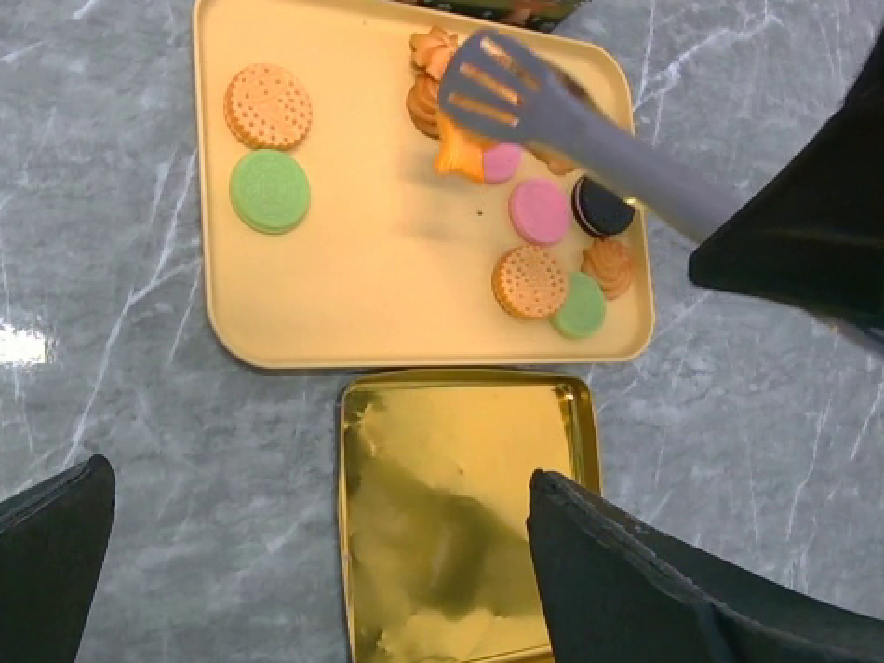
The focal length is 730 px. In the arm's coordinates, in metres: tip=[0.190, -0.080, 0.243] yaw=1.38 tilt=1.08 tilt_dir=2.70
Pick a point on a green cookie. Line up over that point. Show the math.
Green cookie: at (268, 185)
Spot straight below the gripper: (138, 489)
Offset right in the image ≈ 0.058 m
Offset up in the image ≈ 0.164 m
Image right, in the arm's axes = (cos(yaw), sin(yaw)) = (cos(1.38), sin(1.38)) = (0.190, 0.982)
Image up, in the arm's axes = (-sin(yaw), cos(yaw)) = (-0.982, 0.190)
Move = offset right * image right + offset up * image up = 0.058 * (0.190, 0.982) + 0.164 * (-0.982, 0.190) = (-0.150, 0.088) m
Target = tip + move = (0.190, -0.080) + (-0.150, 0.088) = (0.040, 0.008) m
Length of the move = sqrt((-0.150)^2 + 0.088^2) = 0.174 m
Lined up before moving (within 0.02 m)? 0.174 >= 0.02, so no
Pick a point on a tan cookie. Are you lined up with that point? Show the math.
Tan cookie: at (268, 107)
Spot straight below the gripper: (138, 489)
Offset right in the image ≈ 0.055 m
Offset up in the image ≈ 0.207 m
Image right, in the arm's axes = (cos(yaw), sin(yaw)) = (cos(1.38), sin(1.38)) = (0.190, 0.982)
Image up, in the arm's axes = (-sin(yaw), cos(yaw)) = (-0.982, 0.190)
Move = offset right * image right + offset up * image up = 0.055 * (0.190, 0.982) + 0.207 * (-0.982, 0.190) = (-0.193, 0.093) m
Target = tip + move = (0.190, -0.080) + (-0.193, 0.093) = (-0.003, 0.013) m
Length of the move = sqrt((-0.193)^2 + 0.093^2) = 0.214 m
Lined up (within 0.02 m)? 0.214 >= 0.02, so no
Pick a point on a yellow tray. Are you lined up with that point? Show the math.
Yellow tray: at (443, 446)
Spot straight below the gripper: (138, 489)
Offset right in the image ≈ 0.173 m
Offset up in the image ≈ 0.028 m
Image right, in the arm's axes = (cos(yaw), sin(yaw)) = (cos(1.38), sin(1.38)) = (0.190, 0.982)
Image up, in the arm's axes = (-sin(yaw), cos(yaw)) = (-0.982, 0.190)
Move = offset right * image right + offset up * image up = 0.173 * (0.190, 0.982) + 0.028 * (-0.982, 0.190) = (0.005, 0.175) m
Target = tip + move = (0.190, -0.080) + (0.005, 0.175) = (0.195, 0.095) m
Length of the move = sqrt(0.005^2 + 0.175^2) = 0.175 m
Lined up (within 0.02 m)? 0.175 >= 0.02, so no
